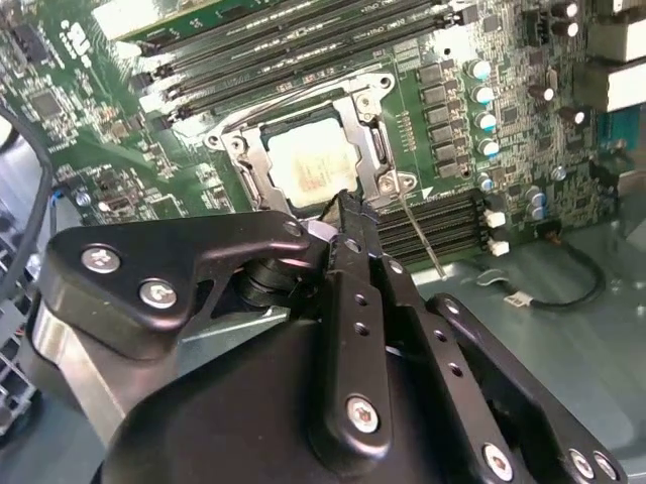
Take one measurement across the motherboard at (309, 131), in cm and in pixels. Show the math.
Actual size ≈ 30.0 cm
Endpoints: (38, 131), (606, 131)
Size in the image = 606 − 38 = 568 px
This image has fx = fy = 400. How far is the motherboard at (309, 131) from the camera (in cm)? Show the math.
Depth = focal length × actual size ÷ size in the image = 400 × 30.0 ÷ 568 = 21.1 cm
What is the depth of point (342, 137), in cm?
20.6
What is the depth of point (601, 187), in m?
0.227
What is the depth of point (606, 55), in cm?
17.8
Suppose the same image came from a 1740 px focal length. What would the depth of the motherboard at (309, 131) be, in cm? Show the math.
Depth = focal length × actual size ÷ size in the image = 1740 × 30.0 ÷ 568 = 91.9 cm
